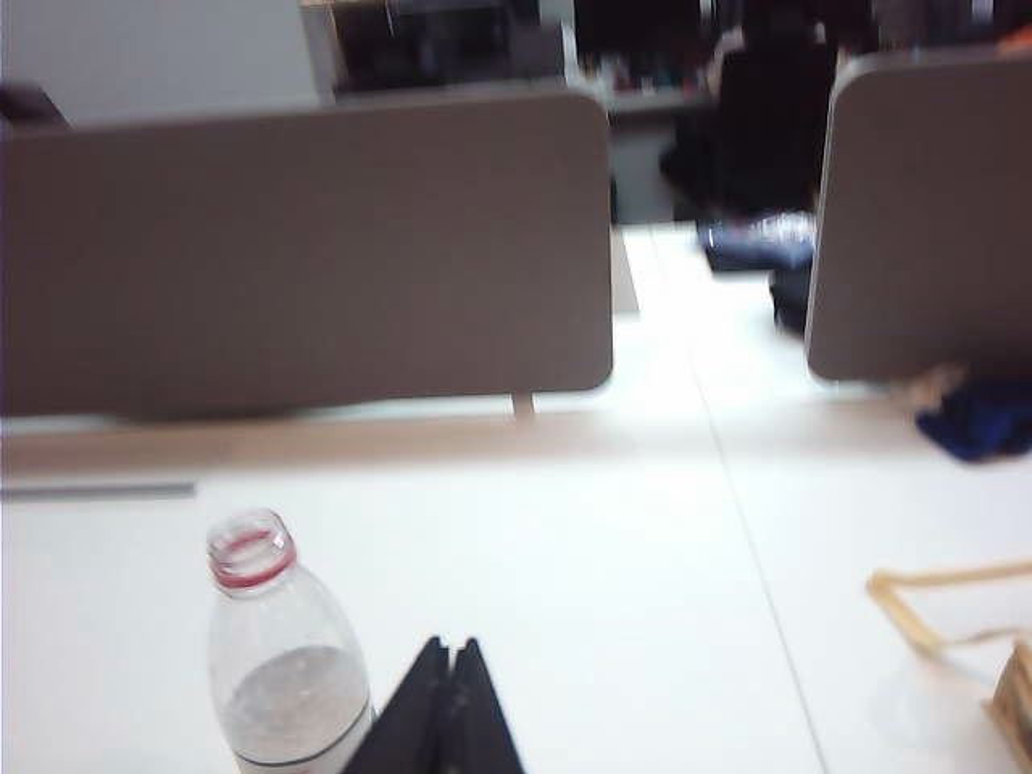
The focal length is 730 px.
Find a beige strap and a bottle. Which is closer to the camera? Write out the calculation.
Beige strap: at (882, 587), depth ≈ 53.7 cm
Bottle: at (284, 657), depth ≈ 30.6 cm
Depths: 30.6 < 53.7
Closer to the camera: bottle
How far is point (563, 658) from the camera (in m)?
0.50
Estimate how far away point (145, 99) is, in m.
2.77
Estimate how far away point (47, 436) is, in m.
0.85
